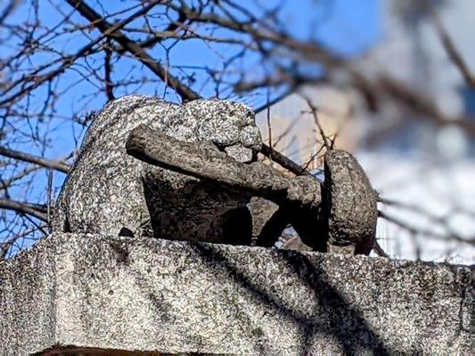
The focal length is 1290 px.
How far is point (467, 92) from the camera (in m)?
1.182
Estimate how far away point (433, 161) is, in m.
1.175
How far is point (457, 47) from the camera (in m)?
1.186
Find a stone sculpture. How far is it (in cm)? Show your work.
Pixel: (208, 181)
Opposite edges: (77, 159), (376, 210)
Apparent size = √((376 - 77)² + (210 - 159)²) = 303 px
True size ≈ 59.0 cm
Depth = focal length × true size / apparent size = 1290 × 59.0 / 303 = 251.2 cm
